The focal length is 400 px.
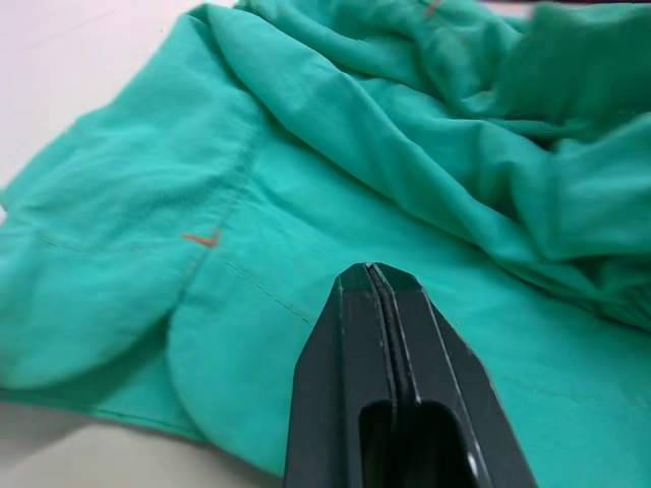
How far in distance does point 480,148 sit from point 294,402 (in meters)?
0.089

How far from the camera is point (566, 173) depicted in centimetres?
9.8

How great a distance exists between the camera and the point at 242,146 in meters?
0.127

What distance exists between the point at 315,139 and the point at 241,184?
0.028 m

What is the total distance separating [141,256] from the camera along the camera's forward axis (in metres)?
0.097

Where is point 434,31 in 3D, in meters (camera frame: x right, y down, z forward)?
(0.038, -0.075, 0.139)

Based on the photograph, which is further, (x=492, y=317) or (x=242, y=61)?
(x=242, y=61)

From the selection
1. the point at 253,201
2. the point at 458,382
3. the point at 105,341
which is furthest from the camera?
the point at 253,201

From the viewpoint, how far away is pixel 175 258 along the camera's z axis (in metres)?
0.098

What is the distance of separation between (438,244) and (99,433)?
0.095 meters

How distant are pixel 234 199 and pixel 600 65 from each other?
0.107 metres

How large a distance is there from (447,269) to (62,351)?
0.306 ft

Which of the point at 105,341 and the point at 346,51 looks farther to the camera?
the point at 346,51

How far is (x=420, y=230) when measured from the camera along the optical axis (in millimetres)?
117

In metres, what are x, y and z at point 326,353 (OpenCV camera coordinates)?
(0.000, 0.018, 0.064)

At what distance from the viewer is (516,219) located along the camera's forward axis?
110mm

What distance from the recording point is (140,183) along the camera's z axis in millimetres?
107

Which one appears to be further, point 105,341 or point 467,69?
point 467,69

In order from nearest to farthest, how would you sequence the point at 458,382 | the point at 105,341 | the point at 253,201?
the point at 458,382, the point at 105,341, the point at 253,201

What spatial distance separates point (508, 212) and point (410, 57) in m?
0.072

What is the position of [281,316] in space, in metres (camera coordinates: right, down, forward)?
(-0.011, 0.018, 0.096)

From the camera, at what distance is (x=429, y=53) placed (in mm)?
138

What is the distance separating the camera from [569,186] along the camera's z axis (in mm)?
96
